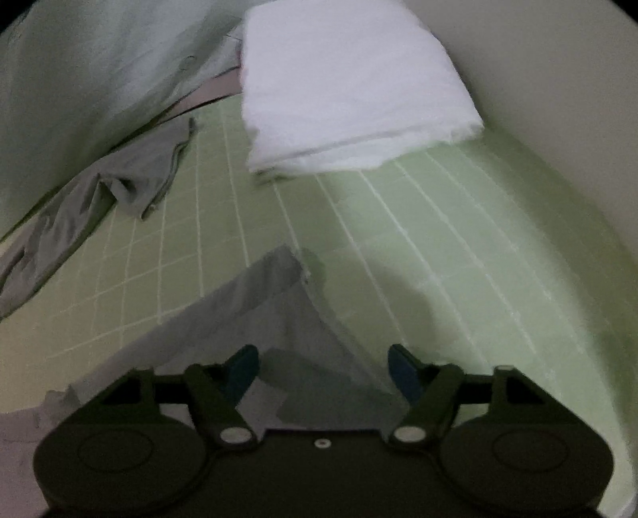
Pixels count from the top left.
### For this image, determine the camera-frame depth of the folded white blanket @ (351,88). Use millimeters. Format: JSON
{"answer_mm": 237}

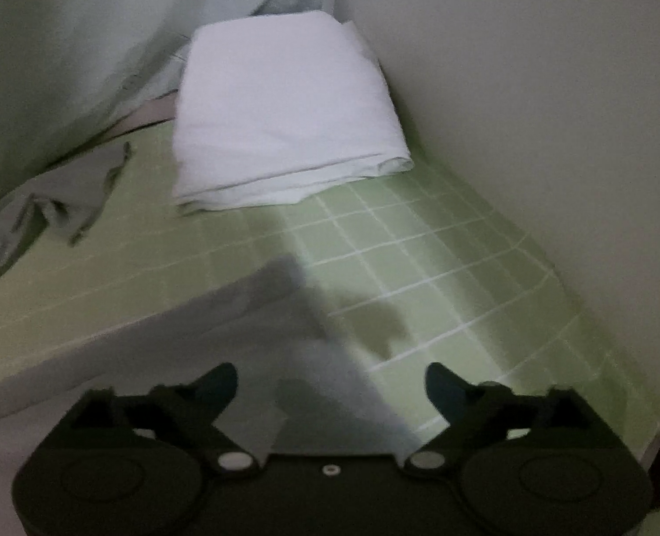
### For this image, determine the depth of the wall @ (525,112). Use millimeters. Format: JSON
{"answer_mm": 232}

